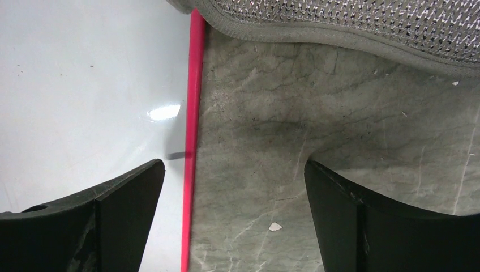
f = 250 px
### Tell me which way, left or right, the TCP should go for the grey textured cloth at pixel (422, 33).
Right.

